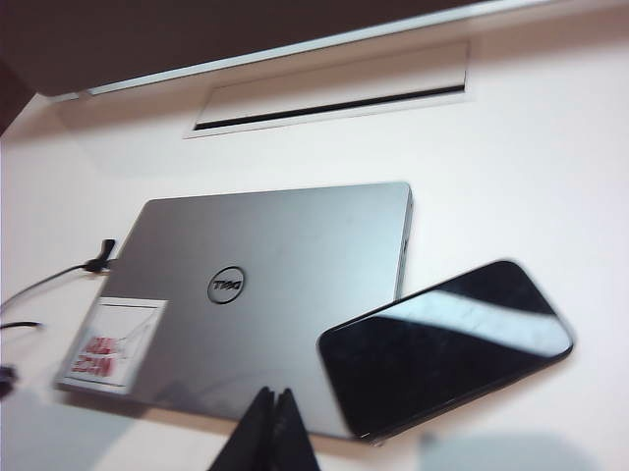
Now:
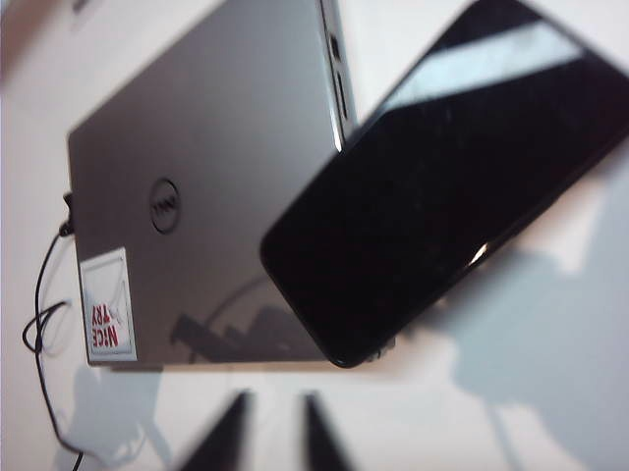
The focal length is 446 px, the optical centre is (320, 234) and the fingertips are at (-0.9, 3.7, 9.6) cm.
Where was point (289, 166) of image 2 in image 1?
[349, 299]
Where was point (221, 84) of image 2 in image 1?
[316, 232]
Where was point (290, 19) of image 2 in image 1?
[384, 218]
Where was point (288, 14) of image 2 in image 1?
[384, 215]
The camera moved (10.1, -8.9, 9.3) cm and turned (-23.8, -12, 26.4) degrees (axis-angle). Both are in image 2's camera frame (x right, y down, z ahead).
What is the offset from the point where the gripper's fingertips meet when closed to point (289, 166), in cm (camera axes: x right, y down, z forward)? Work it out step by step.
In image 1: (349, 299)
Lens distortion: small
Corrected for the turn = (349, 299) rotated by (23.8, 12, -26.4) degrees = (430, 71)
Parallax in x = 430 - 289 = 141 px
Pixels from centre = 430 - 320 = 110 px
Depth = (focal length · move right - pixels from centre · move ahead) / parallax = (446 · 10.1 - 110 · 9.3) / 141 = (4504.6 - 1023) / 141 = 3481.6 / 141 = 24.7 cm
Right of the camera = (x - centre x) · depth / focal length = (289 - 320) · 24.7 / 446 = -1.7 cm
Down from the camera = (y - centre y) · depth / focal length = (166 - 234) · 24.7 / 446 = -3.8 cm
From the fingertips = (right, down, depth) - fingertips = (-1.7, -3.8, 24.7) - (-0.9, 3.7, 9.6) = (-0.8, -7.5, 15.1) cm
Between the fingers? no
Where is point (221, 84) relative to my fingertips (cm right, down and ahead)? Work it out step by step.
In image 1: (316, 232)
Lens distortion: small
Corrected for the turn = (316, 232) rotated by (23.8, 12, -26.4) degrees = (366, 19)
Parallax in x = 366 - 221 = 145 px
Pixels from centre = 366 - 320 = 46 px
Depth = (focal length · move right - pixels from centre · move ahead) / parallax = (446 · 10.1 - 46 · 9.3) / 145 = (4504.6 - 427.8) / 145 = 4076.8 / 145 = 28.1 cm
Right of the camera = (x - centre x) · depth / focal length = (221 - 320) · 28.1 / 446 = -6.2 cm
Down from the camera = (y - centre y) · depth / focal length = (84 - 234) · 28.1 / 446 = -9.5 cm
From the fingertips = (right, down, depth) - fingertips = (-6.2, -9.5, 28.1) - (-0.9, 3.7, 9.6) = (-5.3, -13.2, 18.5) cm
Between the fingers? no
